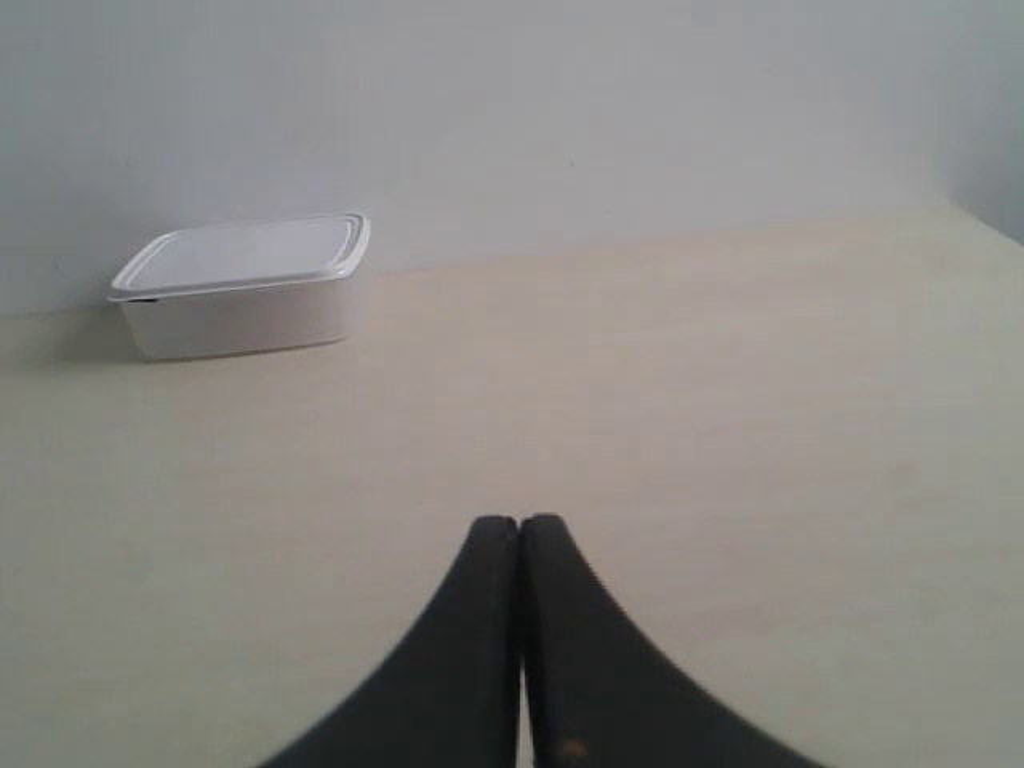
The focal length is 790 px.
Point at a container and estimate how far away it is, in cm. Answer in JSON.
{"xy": [240, 290], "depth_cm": 59.7}
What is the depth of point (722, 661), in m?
0.33
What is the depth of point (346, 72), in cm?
64.4
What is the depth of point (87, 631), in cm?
38.0
